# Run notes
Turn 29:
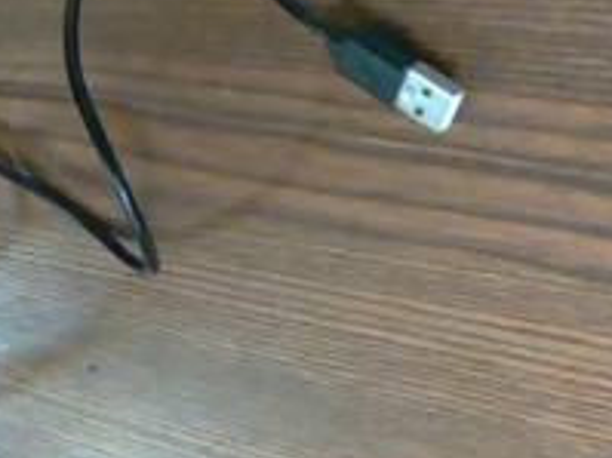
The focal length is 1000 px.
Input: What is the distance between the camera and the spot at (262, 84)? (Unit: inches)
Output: 10.0
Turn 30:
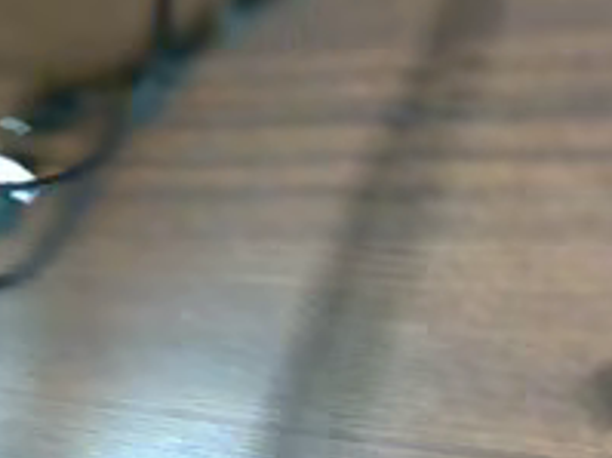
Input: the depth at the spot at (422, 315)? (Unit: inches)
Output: 10.4
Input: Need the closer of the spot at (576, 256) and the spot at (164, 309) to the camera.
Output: spot at (576, 256)
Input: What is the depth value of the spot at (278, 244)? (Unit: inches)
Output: 10.9
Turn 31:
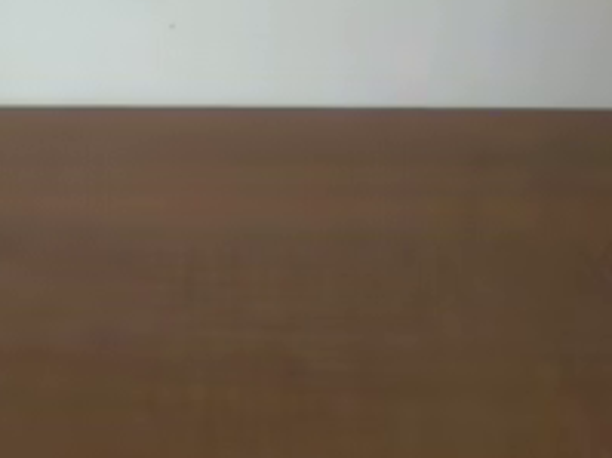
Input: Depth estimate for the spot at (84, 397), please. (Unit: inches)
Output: 15.2
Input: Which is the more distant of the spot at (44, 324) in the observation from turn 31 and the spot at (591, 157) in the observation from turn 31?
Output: spot at (591, 157) in the observation from turn 31
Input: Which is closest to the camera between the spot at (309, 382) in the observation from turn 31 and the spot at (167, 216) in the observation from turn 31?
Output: spot at (309, 382) in the observation from turn 31
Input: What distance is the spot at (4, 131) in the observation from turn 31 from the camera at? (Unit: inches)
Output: 23.9
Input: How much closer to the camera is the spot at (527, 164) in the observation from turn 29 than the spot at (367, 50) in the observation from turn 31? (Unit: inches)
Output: 15.5
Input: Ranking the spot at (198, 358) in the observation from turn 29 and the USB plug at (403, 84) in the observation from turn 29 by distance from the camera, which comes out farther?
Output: spot at (198, 358) in the observation from turn 29
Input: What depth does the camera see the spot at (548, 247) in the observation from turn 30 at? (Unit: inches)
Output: 9.6
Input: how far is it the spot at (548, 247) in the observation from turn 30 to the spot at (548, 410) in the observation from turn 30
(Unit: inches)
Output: 1.6
